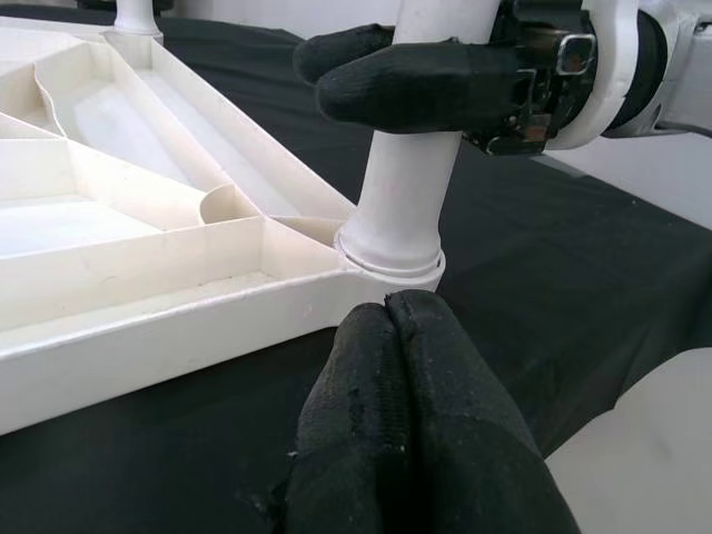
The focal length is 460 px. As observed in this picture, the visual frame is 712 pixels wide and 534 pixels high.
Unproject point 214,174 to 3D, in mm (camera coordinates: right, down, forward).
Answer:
(-89, -55, 276)

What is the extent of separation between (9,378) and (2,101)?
26.3 centimetres

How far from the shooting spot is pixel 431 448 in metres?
0.060

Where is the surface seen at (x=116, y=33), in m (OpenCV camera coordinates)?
(-0.262, -0.248, 0.483)

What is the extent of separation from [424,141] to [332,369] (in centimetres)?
12.2

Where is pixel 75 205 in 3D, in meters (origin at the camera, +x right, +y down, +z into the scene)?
(-0.163, -0.034, 0.257)

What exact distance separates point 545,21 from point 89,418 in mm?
208

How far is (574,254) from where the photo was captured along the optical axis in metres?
0.336

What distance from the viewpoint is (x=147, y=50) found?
19.60 inches

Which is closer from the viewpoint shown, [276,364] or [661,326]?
[276,364]

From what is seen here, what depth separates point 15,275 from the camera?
0.552 ft

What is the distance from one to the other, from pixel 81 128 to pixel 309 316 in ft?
0.877

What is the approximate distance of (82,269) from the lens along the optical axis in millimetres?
182

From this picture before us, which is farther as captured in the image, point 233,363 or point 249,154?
point 249,154

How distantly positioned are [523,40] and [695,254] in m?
0.326

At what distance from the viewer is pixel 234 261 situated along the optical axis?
8.74 inches

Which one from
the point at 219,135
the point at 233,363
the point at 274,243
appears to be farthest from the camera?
the point at 219,135

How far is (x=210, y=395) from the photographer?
0.563 ft

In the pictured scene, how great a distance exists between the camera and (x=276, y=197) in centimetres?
31.3

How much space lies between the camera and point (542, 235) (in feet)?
1.148

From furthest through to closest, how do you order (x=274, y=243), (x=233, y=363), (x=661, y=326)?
(x=661, y=326) > (x=274, y=243) > (x=233, y=363)

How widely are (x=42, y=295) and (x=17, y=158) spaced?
4.54 inches

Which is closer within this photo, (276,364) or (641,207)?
(276,364)
